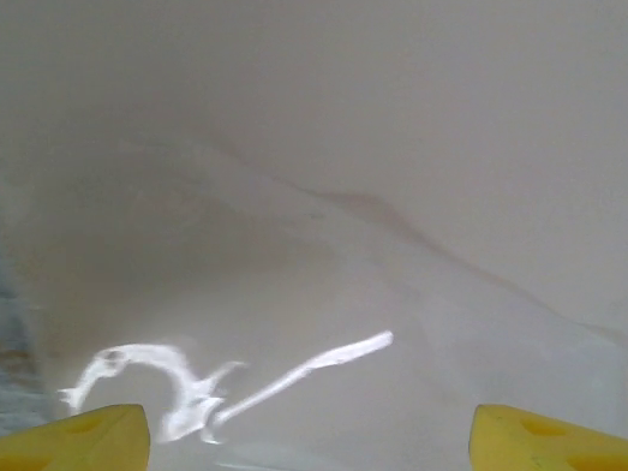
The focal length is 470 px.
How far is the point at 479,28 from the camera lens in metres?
0.13

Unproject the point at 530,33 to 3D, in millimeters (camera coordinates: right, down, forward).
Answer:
(61, -57, 135)

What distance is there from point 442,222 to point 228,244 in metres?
0.06

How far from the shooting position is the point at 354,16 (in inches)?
4.59

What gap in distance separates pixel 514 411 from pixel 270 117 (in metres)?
0.08

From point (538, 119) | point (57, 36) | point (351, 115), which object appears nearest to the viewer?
point (57, 36)

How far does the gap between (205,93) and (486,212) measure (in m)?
0.09

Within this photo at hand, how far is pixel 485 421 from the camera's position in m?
0.09

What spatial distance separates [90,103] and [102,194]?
19mm

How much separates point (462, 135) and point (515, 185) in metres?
0.03

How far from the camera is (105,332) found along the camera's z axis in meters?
0.11

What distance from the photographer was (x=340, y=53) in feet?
0.39

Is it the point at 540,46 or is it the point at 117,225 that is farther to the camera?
the point at 540,46

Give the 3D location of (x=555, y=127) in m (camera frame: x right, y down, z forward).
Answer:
(0.074, -0.033, 0.146)

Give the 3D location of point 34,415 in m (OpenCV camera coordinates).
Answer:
(-0.068, 0.044, 0.110)

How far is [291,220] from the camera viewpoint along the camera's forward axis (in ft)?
0.40

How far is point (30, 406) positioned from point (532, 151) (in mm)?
154

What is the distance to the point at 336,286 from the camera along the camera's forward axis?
131 millimetres

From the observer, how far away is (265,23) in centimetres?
11.0

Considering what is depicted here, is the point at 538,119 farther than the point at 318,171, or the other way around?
the point at 538,119

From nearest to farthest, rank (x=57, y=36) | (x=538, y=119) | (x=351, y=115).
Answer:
(x=57, y=36), (x=351, y=115), (x=538, y=119)

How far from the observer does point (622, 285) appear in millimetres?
173

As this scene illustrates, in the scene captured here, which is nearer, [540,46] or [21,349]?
[21,349]
